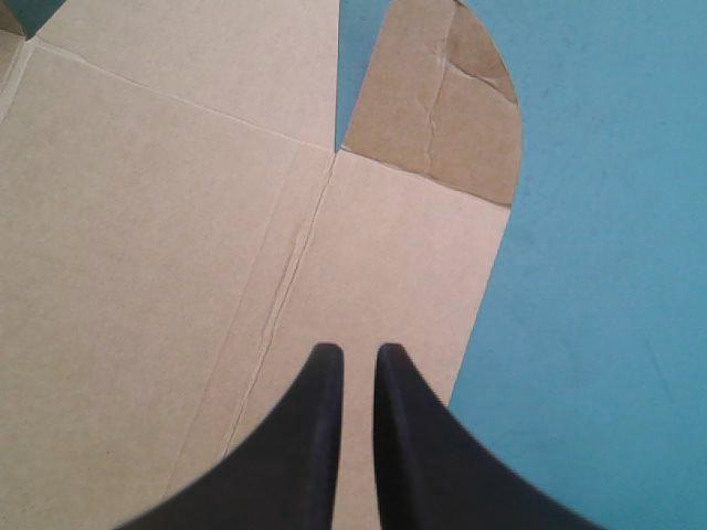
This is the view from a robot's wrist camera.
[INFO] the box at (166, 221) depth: 0.298 metres
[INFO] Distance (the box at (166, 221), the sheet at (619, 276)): 0.243 metres
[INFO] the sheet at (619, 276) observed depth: 0.288 metres
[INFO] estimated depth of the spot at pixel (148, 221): 0.298 metres
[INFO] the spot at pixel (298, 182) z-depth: 0.299 metres
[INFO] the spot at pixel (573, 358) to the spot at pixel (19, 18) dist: 0.356 metres
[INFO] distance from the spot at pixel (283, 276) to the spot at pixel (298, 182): 0.052 metres
